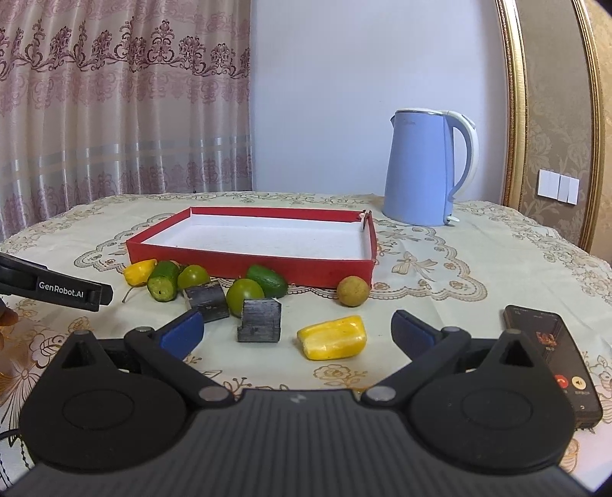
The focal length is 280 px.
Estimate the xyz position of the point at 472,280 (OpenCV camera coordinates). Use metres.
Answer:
(0.220, 0.048, 0.306)

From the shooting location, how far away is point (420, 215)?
516 mm

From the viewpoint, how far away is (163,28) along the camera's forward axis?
853 mm

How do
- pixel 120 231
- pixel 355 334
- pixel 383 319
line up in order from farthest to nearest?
pixel 120 231
pixel 383 319
pixel 355 334

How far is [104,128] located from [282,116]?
2.752 feet

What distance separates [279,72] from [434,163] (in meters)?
1.093

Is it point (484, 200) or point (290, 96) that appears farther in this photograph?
point (290, 96)

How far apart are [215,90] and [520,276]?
1.411m

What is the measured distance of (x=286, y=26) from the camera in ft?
3.733

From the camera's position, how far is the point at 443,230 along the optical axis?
489 millimetres

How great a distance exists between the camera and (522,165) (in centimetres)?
70.2

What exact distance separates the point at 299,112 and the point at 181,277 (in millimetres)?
1206

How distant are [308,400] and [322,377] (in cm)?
13.7

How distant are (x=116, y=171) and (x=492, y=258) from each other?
117.7 centimetres

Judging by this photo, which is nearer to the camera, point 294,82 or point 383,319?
point 383,319

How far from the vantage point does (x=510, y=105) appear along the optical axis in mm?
666

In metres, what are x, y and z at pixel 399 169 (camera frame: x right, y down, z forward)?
(0.203, -0.143, 0.525)

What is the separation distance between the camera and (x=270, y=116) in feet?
4.439

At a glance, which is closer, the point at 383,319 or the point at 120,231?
the point at 383,319

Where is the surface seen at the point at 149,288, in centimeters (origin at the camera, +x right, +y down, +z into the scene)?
(-15.1, 4.7, 26.2)

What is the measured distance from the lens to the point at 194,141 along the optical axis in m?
1.223

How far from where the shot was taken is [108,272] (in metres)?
0.316

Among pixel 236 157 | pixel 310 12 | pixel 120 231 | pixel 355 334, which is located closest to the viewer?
pixel 355 334
